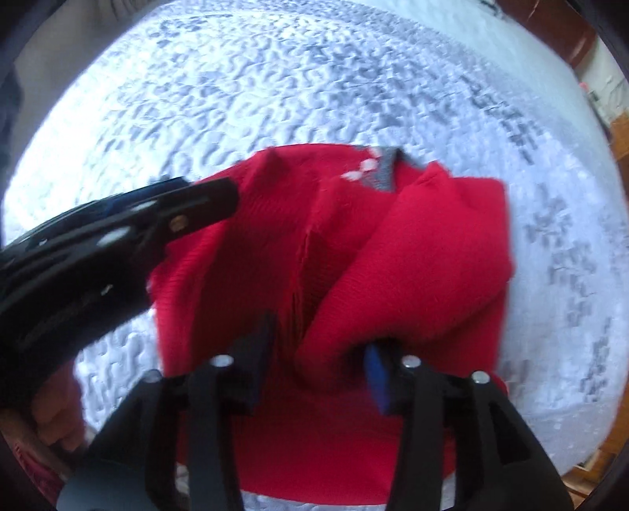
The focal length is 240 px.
Depth to the garment at pixel (425,251), please. Reply in plain English.
The garment at pixel (425,251) is at a depth of 11.2 centimeters.

camera-to-pixel (293,249) minus camera-to-pixel (230,312)? Reply in plain English.
Relative to pixel (230,312), pixel (293,249) is further back by 2.0 centimeters.

So how far away from us is the grey-patterned bedspread at pixel (274,79) in this picture? Reply in plain English.
The camera is separated from the grey-patterned bedspread at pixel (274,79) by 21.7 centimeters.

Depth of pixel (283,135) minus depth of pixel (450,249)? Reply in plain English.
The distance from the camera to pixel (283,135) exceeds that to pixel (450,249) by 8.7 centimeters.

How far back from the lens is pixel (308,234)? Reply in plain English.
The camera sees pixel (308,234) at a depth of 14.8 centimeters.

I want to know how far pixel (157,118) is from the camera. Reply in plain English.
From the lens, pixel (157,118) is about 18.9 centimeters away.

Looking at this photo, what's the depth of pixel (421,274)? Reply in plain English.
Pixel (421,274) is at a depth of 10.7 centimeters.

From pixel (157,118), how far is the grey-patterned bedspread at pixel (274,79)? Reply in plain English.
The distance from pixel (157,118) to the grey-patterned bedspread at pixel (274,79) is 14.0 centimeters.

